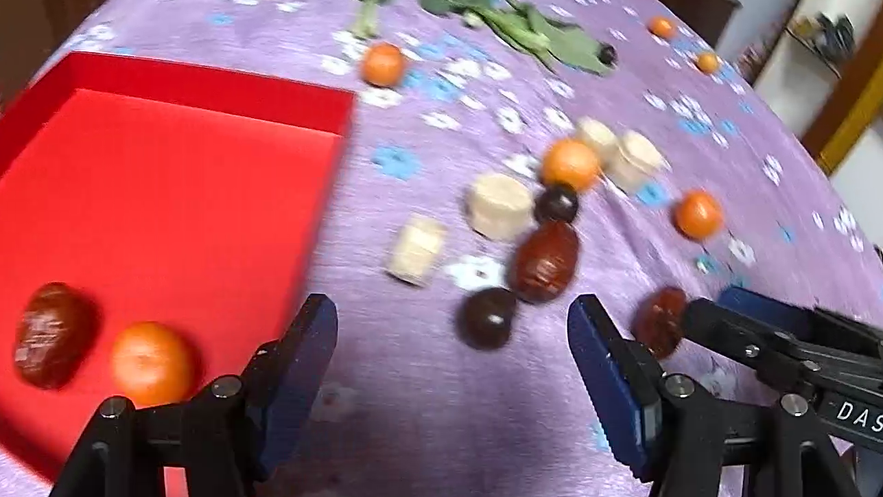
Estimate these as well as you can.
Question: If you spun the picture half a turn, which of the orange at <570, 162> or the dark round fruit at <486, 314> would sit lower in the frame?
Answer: the orange

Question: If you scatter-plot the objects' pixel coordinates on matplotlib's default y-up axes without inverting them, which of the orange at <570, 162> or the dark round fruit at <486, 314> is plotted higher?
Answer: the dark round fruit

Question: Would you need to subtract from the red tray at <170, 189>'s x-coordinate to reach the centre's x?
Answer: no

